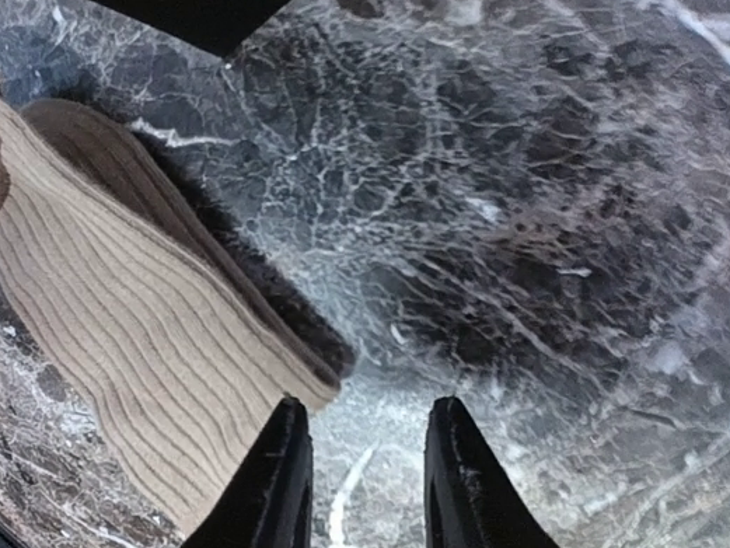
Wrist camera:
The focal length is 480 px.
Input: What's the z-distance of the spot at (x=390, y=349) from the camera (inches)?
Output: I'd estimate 5.1 inches.
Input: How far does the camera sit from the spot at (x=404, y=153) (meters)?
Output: Its depth is about 0.119 meters.
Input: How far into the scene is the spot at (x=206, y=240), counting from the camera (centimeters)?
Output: About 12.8 centimeters.
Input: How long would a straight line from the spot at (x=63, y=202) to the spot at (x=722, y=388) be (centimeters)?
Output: 20.2 centimeters
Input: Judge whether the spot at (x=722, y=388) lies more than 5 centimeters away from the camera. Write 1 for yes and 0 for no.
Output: 1
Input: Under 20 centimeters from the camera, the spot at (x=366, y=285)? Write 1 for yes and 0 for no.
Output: 1
